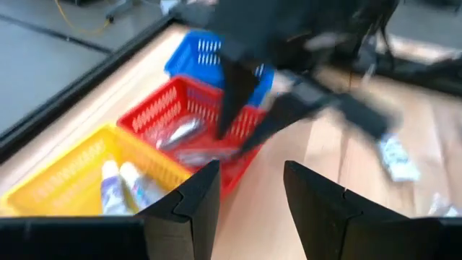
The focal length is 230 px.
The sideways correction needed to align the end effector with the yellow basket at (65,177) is 183 mm left.
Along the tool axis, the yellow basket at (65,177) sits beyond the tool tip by 110 mm.
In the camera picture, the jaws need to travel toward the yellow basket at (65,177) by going down.
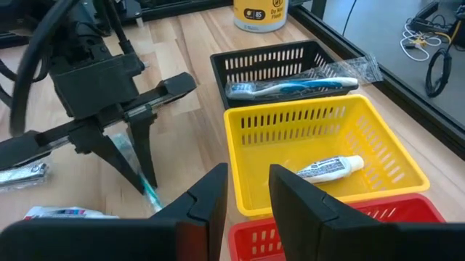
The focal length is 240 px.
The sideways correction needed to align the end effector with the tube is 88 mm right.
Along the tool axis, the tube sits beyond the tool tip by 110 mm.
